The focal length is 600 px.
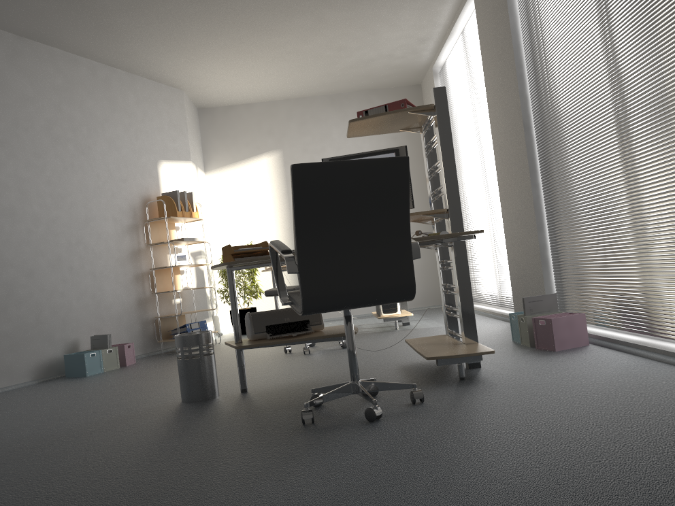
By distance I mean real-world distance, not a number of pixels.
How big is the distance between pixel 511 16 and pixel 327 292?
3.09 meters

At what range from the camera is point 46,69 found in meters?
5.48

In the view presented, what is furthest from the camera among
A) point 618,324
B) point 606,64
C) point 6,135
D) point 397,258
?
point 6,135

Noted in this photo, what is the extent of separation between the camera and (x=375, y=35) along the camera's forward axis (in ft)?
20.3

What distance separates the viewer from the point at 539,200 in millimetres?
4412

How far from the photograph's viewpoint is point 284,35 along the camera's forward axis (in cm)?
594

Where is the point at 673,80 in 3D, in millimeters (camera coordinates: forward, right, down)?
(2685, 1496, -768)

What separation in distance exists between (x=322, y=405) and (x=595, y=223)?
201 cm

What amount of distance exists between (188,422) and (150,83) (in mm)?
4925

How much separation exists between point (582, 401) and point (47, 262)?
4.55 meters

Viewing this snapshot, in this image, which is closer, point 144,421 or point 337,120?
point 144,421

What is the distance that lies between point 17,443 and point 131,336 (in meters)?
3.26

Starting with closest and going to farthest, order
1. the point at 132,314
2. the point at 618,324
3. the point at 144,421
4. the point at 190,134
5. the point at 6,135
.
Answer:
the point at 144,421
the point at 618,324
the point at 6,135
the point at 132,314
the point at 190,134

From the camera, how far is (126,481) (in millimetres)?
2017

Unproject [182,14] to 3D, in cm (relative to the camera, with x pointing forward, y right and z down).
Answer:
(523, -135, -206)

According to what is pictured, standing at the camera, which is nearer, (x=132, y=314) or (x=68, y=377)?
(x=68, y=377)

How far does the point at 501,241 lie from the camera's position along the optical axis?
5.95m

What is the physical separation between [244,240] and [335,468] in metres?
6.25

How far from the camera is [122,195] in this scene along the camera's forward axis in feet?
20.1

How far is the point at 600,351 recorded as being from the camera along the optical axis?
3.36 metres

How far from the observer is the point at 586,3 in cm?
340

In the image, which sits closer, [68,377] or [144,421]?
[144,421]

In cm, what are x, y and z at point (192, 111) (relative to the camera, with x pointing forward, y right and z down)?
(767, -184, -180)
